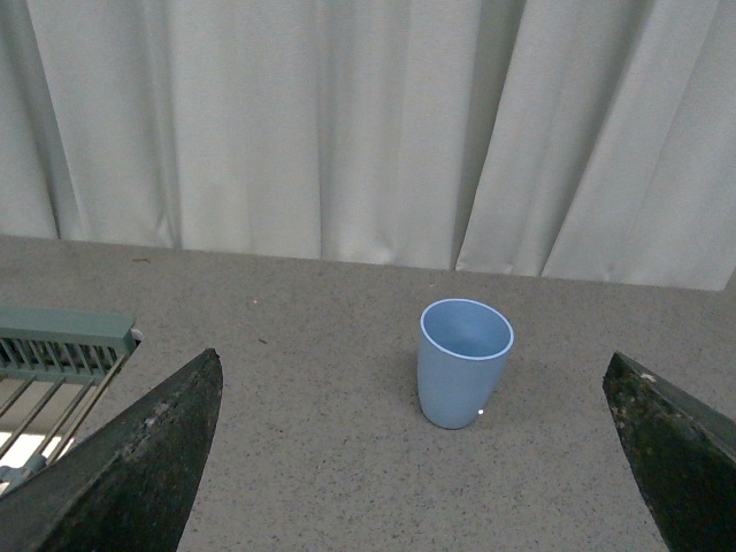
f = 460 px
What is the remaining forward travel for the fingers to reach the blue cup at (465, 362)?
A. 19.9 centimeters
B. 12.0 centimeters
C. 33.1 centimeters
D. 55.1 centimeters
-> A.
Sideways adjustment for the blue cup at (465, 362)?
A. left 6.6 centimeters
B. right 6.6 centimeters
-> B.
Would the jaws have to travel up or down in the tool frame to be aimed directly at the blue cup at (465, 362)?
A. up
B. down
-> B.
